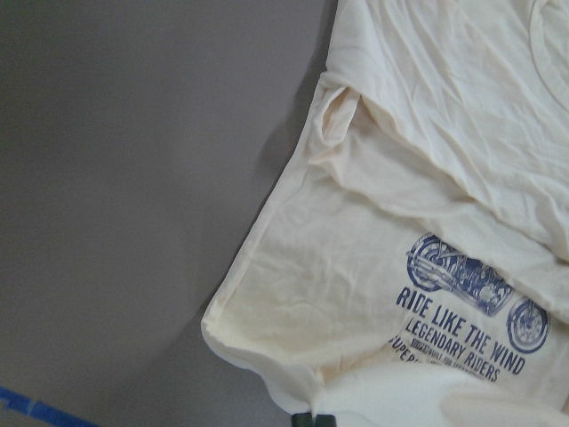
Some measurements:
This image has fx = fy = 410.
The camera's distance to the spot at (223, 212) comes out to 29.9 cm.
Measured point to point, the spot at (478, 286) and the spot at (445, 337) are 5.5 cm apart.
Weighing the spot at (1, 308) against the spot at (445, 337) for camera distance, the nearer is the spot at (1, 308).
